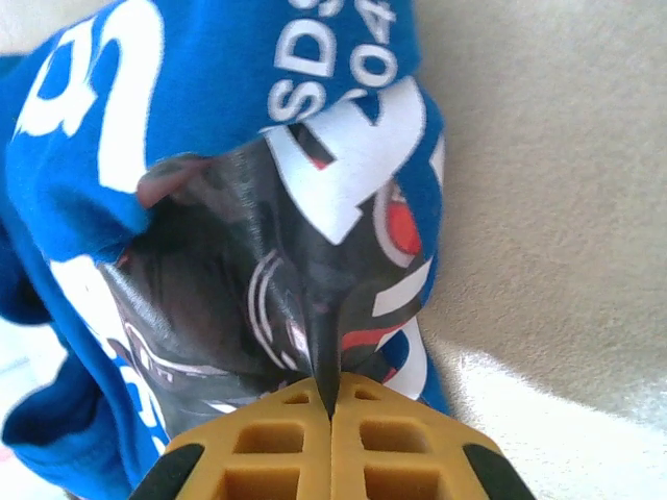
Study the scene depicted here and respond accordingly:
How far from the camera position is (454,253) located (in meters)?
0.09

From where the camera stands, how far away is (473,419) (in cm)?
10.4

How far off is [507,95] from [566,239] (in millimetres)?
29

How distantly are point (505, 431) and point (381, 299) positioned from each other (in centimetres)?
5.1

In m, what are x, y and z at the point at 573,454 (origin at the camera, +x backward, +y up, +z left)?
(-0.090, -0.046, -0.053)

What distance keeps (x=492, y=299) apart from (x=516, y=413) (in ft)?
0.10

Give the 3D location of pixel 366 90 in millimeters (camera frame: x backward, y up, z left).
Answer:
(-68, 26, -6)

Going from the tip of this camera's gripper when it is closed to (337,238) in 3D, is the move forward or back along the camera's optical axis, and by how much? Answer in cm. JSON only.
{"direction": "back", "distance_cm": 2.1}

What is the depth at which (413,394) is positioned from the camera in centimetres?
10.1

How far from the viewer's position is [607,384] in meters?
0.08

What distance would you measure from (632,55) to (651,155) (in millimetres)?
16

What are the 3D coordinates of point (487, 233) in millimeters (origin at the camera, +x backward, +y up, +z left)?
(-85, 3, -32)

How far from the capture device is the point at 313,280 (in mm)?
75

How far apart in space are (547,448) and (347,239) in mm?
70

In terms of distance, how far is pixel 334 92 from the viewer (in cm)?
6.6

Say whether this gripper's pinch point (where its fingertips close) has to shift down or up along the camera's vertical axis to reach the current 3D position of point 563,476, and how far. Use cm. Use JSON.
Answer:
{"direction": "down", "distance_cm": 1.9}

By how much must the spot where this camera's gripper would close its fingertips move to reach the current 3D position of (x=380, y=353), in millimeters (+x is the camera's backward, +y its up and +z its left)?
(-1, 9, -11)

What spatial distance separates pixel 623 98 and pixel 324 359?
6.6 cm

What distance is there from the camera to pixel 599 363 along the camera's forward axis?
0.08m

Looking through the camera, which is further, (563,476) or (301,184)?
(563,476)

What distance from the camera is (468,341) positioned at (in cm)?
9.6

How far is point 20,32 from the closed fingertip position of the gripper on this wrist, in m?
0.23

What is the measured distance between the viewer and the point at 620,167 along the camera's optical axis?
0.07 meters

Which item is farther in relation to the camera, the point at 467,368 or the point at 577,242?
the point at 467,368

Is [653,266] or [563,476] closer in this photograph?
[653,266]
